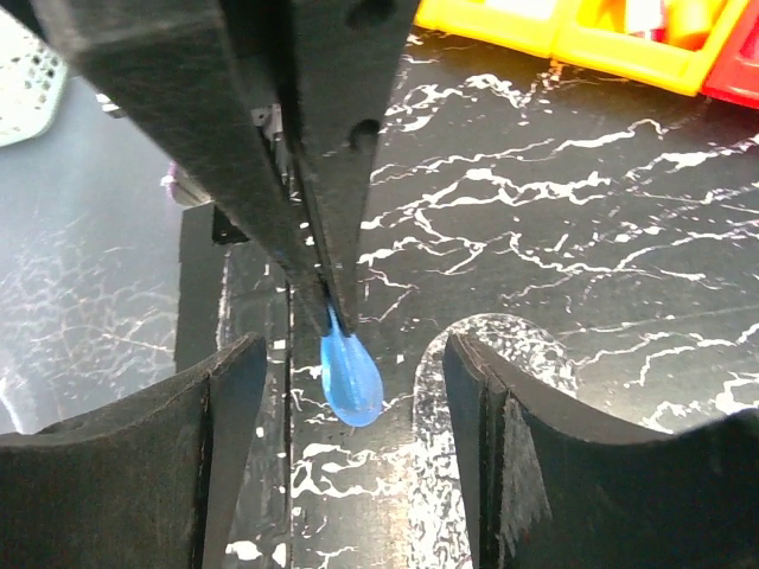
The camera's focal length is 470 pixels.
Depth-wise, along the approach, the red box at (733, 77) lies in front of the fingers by 24.2 cm.
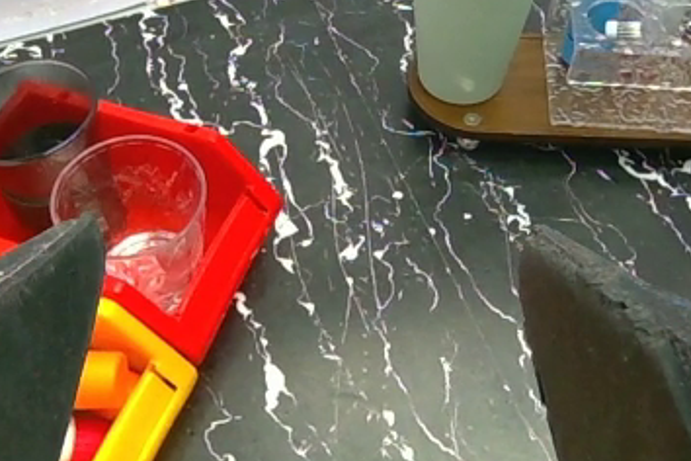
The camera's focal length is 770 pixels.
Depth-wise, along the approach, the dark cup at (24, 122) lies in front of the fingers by 23.9 cm.
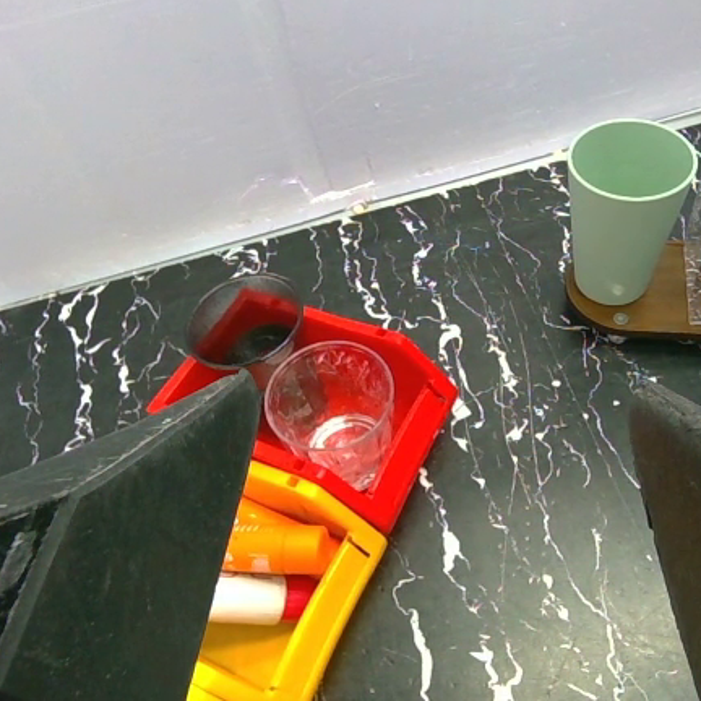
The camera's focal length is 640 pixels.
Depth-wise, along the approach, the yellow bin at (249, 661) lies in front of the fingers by 0.7 cm.
